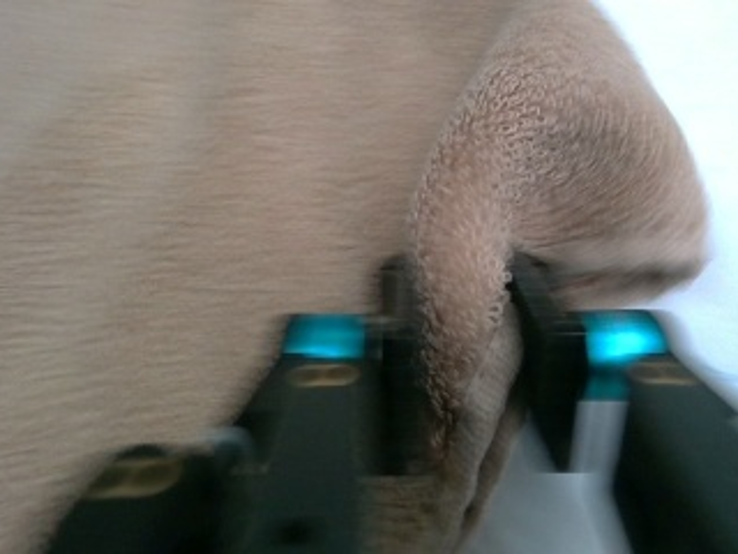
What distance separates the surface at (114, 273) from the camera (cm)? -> 12.9 cm
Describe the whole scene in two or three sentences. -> A tan, fluffy piece of fabric fills much of the view, with a fold of it held between the two black fingers of a gripper. Each finger has a bright teal patch on it. A pale surface shows on the right, and much of the picture is blurred.
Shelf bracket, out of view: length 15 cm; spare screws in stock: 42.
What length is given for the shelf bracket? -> 15 cm
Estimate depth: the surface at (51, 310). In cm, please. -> 12.6 cm
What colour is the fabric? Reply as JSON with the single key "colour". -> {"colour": "tan"}
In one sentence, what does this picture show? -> A blurry close-up of a black gripper pinching a fold of soft, towel-like fabric.
